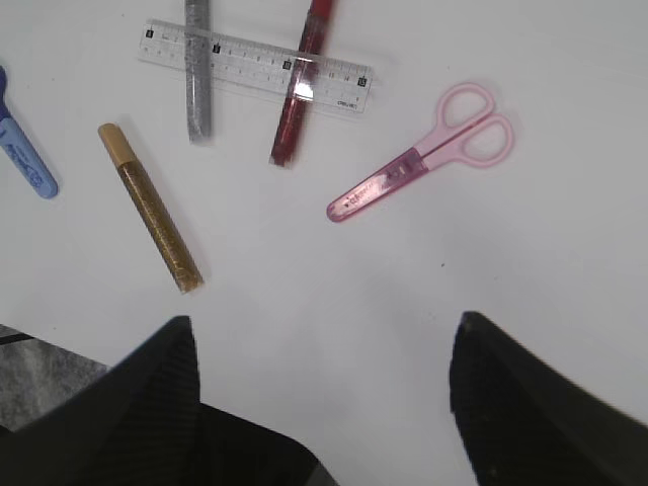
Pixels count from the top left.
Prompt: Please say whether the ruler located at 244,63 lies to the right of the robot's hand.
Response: no

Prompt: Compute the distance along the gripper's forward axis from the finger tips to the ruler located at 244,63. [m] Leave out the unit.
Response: 0.240

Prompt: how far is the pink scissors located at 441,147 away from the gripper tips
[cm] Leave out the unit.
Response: 21.3

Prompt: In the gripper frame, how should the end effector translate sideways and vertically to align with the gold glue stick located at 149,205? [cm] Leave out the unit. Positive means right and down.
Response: [-11.3, 5.5]

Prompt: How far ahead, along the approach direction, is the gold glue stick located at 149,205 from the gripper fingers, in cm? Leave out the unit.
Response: 21.8

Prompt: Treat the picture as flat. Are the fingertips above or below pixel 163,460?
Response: above

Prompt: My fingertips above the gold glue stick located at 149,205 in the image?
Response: no

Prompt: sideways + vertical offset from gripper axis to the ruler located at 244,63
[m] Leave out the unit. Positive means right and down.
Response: [-0.045, -0.034]

